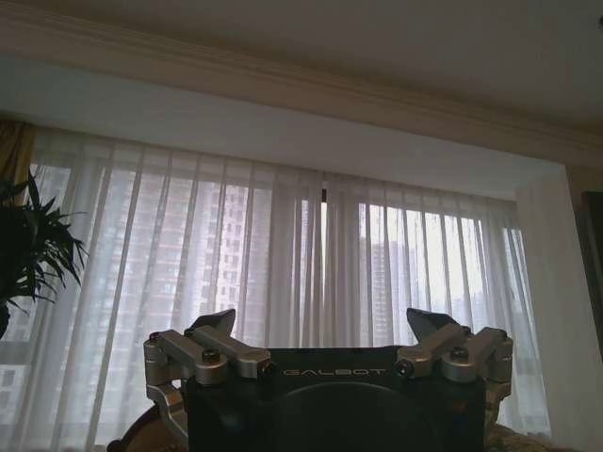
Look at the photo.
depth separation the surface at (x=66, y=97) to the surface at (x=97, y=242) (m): 0.38
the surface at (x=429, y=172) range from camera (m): 2.68
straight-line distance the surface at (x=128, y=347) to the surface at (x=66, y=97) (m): 1.46
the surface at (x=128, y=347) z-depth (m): 2.23
